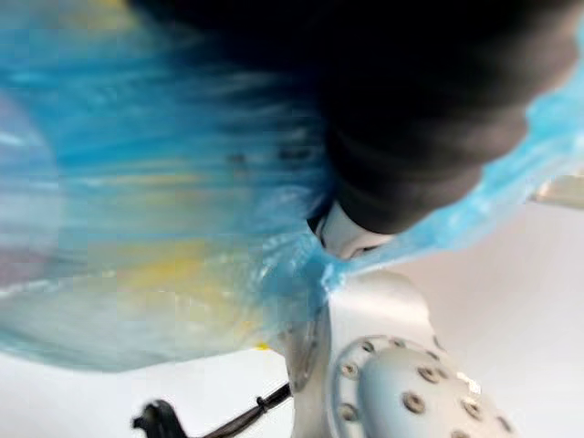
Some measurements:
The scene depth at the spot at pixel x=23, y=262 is 0.126 metres.
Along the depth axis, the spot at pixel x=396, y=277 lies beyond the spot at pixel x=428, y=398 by 0.064 metres.
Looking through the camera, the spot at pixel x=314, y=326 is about 0.136 metres away.
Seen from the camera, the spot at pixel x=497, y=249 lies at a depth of 0.287 metres.
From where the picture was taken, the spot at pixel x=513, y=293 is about 0.292 metres away.
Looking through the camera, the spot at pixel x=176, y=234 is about 0.128 metres away.
